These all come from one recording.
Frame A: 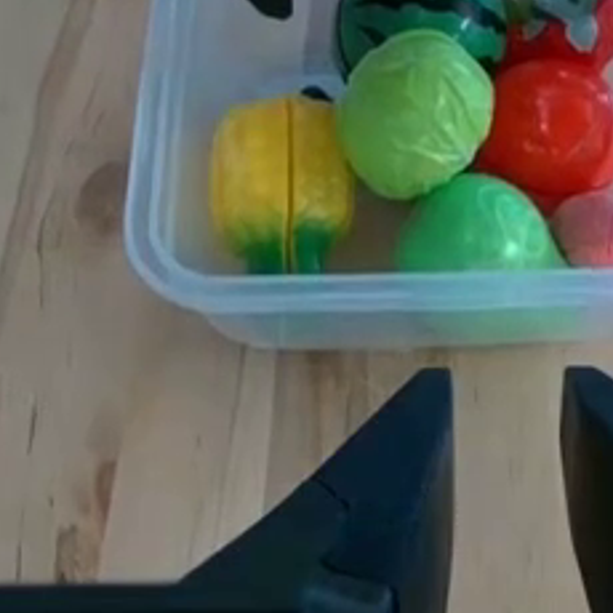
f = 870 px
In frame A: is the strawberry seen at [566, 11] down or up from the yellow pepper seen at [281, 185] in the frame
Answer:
up
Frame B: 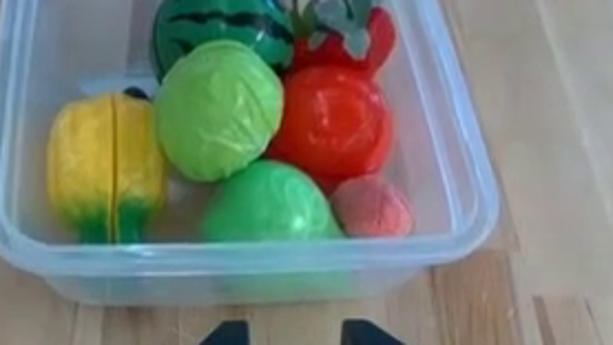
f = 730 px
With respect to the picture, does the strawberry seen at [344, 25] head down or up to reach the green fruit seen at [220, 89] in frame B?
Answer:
down
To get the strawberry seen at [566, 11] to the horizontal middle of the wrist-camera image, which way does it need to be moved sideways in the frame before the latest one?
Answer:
left
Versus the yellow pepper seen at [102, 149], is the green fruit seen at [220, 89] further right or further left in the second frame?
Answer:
right
